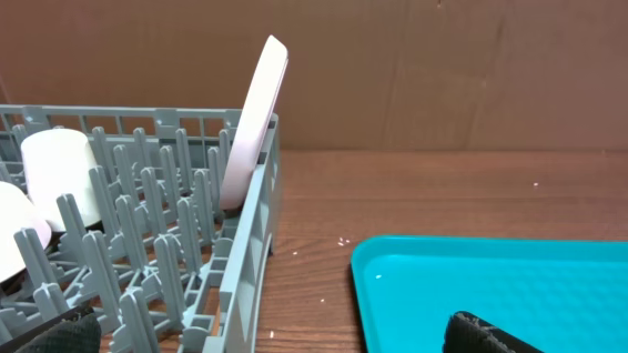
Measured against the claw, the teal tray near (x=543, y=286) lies right.
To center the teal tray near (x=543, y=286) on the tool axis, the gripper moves 0.253 m to the right and 0.151 m down.
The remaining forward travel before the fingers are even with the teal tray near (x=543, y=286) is 0.195 m.
